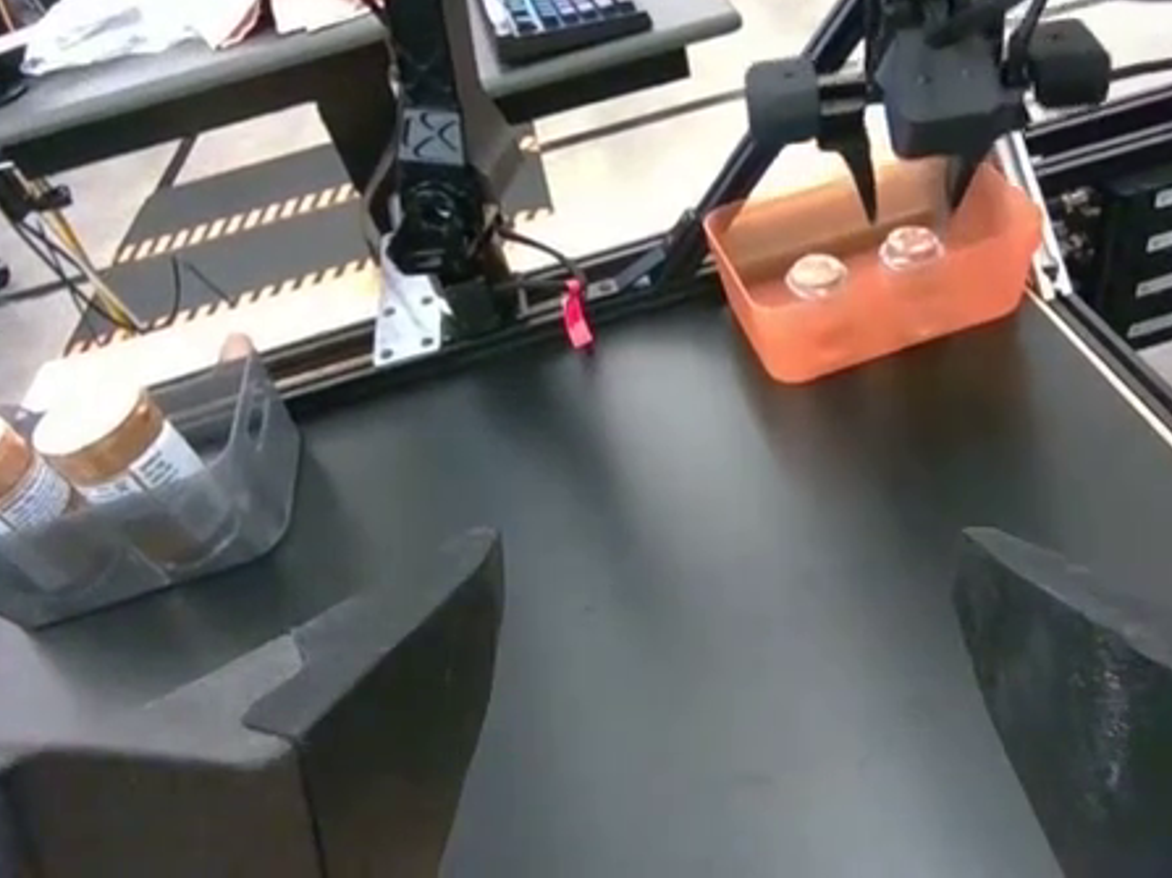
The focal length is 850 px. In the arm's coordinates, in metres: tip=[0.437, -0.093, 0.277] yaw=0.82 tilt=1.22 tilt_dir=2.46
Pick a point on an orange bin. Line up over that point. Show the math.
Orange bin: at (861, 328)
Spot straight below the gripper: below the picture
Gap right in the picture ≈ 0.071 m
Gap up in the picture ≈ 0.355 m
Picture right, in the arm's axes = (cos(yaw), sin(yaw)) = (cos(0.82), sin(0.82)) = (0.682, 0.731)
Picture up, in the arm's axes = (-sin(yaw), cos(yaw)) = (-0.731, 0.682)
Move = gap right · picture right + gap up · picture up = 0.071 · (0.682, 0.731) + 0.355 · (-0.731, 0.682) = (-0.211, 0.294) m
Target = tip + move = (0.437, -0.093) + (-0.211, 0.294) = (0.226, 0.201) m
Distance to move = √((-0.211)² + 0.294²) = 0.362 m
Already lined up (within 0.02 m)? 0.362 ≥ 0.02, so no
